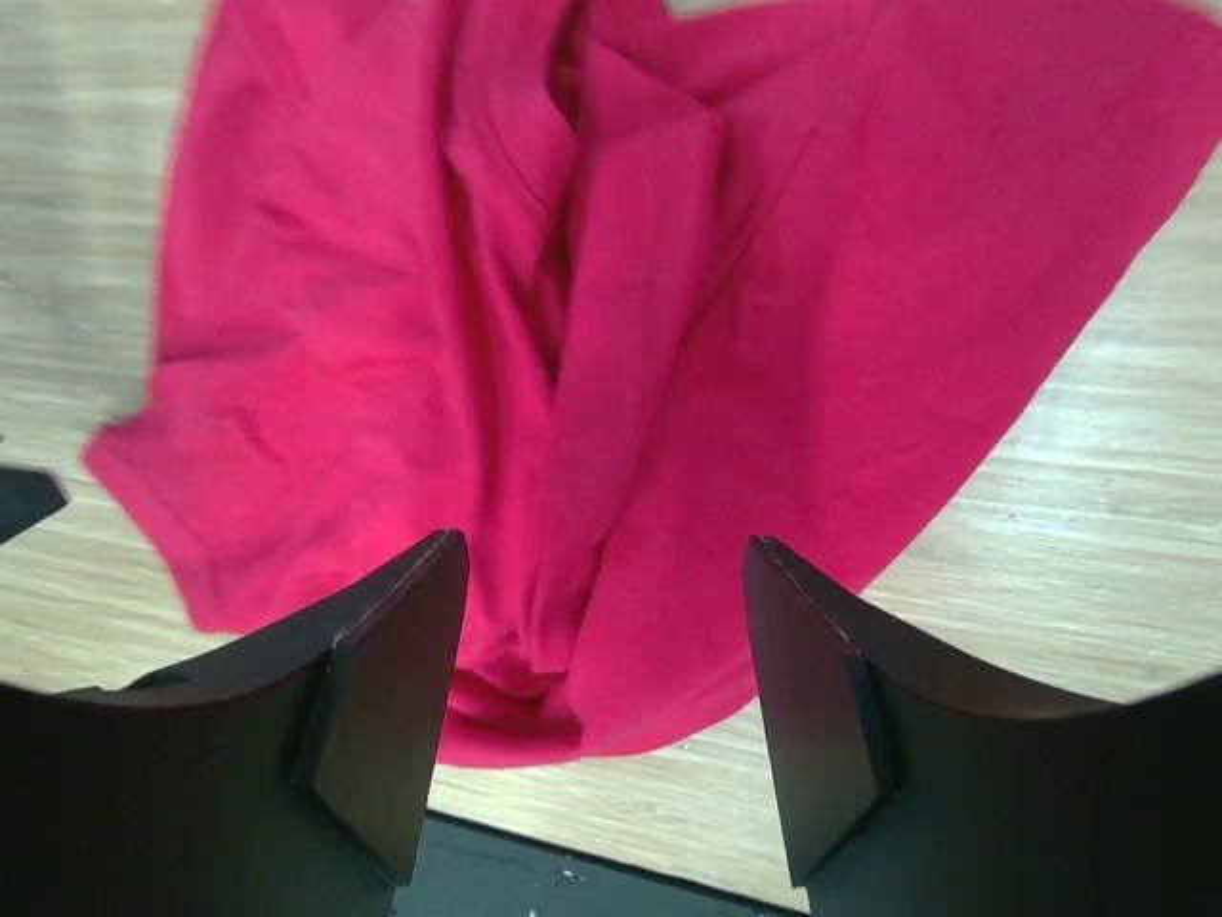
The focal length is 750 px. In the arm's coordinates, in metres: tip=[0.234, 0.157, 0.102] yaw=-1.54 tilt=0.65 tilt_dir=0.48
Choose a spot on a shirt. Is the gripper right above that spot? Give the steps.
Shirt: pixel (632, 323)
Where the gripper would land: (672, 464)
Gap right in the image ~ -0.010 m
Gap up in the image ~ 0.038 m
Image right, in the arm's axes = (cos(yaw), sin(yaw)) = (cos(-1.54), sin(-1.54)) = (0.031, -1.000)
Image up, in the arm's axes = (-sin(yaw), cos(yaw)) = (1.000, 0.031)
Move = gap right * image right + gap up * image up = -0.010 * (0.031, -1.000) + 0.038 * (1.000, 0.031) = (0.038, 0.011) m
Goal = tip + move = (0.234, 0.157) + (0.038, 0.011) = (0.272, 0.168) m
Length of the move = sqrt(0.038**2 + 0.011**2) = 0.040 m
Lined up (within 0.02 m)? 0.040 >= 0.02, so no
